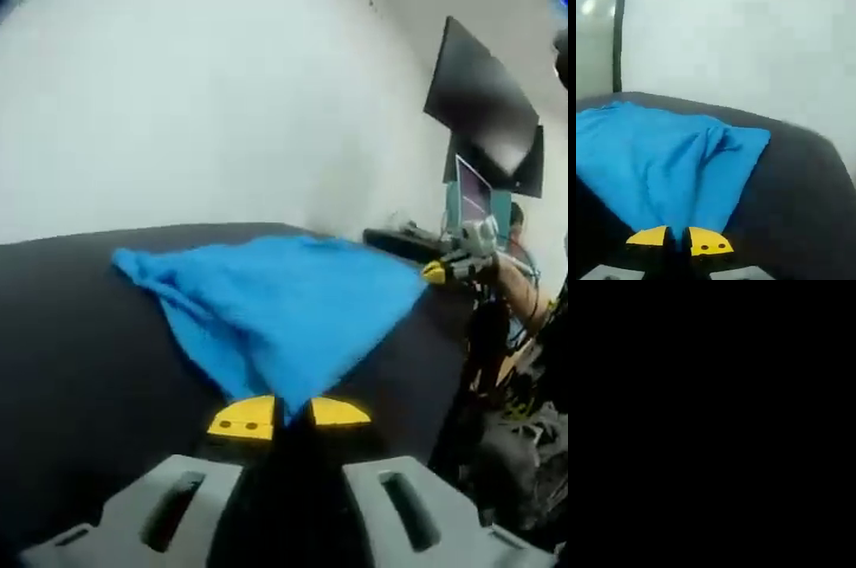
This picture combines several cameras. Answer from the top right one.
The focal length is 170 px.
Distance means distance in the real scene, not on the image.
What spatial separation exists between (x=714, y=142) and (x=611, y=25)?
119.1 centimetres

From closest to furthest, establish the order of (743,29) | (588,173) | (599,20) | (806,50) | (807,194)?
(588,173), (807,194), (806,50), (743,29), (599,20)

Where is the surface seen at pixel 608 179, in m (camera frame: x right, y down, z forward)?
(-0.114, 0.042, 0.146)

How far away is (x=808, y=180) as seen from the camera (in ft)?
0.744

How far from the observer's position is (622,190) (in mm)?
137

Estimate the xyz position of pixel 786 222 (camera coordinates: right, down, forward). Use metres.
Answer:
(0.076, 0.081, 0.144)

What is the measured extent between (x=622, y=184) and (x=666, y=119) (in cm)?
23.9

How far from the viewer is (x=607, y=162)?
170 mm

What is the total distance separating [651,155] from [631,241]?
0.139m

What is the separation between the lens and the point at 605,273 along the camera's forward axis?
3.8 centimetres

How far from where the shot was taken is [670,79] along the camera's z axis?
31.32 inches

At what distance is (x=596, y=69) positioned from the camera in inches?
32.23

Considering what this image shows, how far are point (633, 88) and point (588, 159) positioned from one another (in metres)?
0.930

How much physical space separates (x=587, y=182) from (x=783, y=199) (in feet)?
0.757

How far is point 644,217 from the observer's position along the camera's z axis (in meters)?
0.113

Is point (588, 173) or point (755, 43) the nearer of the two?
point (588, 173)

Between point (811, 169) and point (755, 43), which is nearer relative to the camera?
point (811, 169)

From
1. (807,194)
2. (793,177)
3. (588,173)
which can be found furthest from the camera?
(793,177)

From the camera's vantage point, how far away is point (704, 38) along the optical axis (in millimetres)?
640

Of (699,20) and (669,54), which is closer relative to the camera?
(699,20)

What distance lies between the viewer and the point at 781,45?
51.2 centimetres

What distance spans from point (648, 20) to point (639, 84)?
1.361 feet

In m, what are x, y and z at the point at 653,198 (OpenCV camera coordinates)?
(-0.056, 0.053, 0.136)
